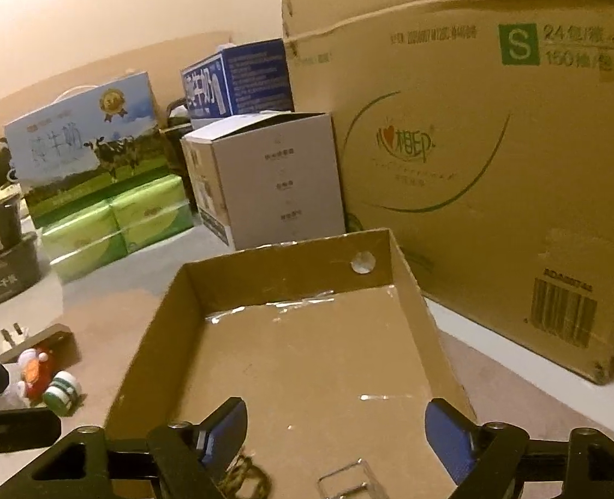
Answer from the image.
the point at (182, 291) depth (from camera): 14.9 in
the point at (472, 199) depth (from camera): 11.6 in
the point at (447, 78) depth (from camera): 10.7 in
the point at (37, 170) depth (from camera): 22.8 in
